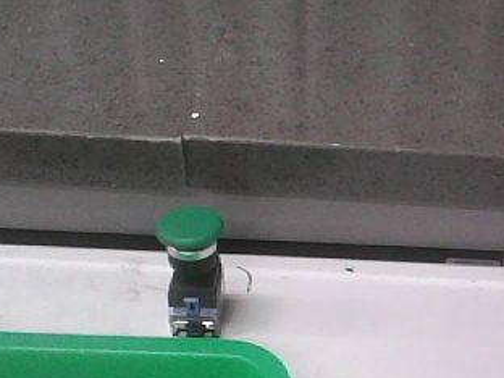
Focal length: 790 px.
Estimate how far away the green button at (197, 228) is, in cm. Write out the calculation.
True size ≈ 3.6 cm
Endpoints: (157, 228), (222, 228)
Size in pixels = 222 - 157 = 65 px
Distance = focal length × true size / size in pixels = 790 × 3.6 / 65 = 43.8 cm
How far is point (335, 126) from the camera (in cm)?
52.0
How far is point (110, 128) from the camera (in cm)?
50.3
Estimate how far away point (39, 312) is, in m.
0.503
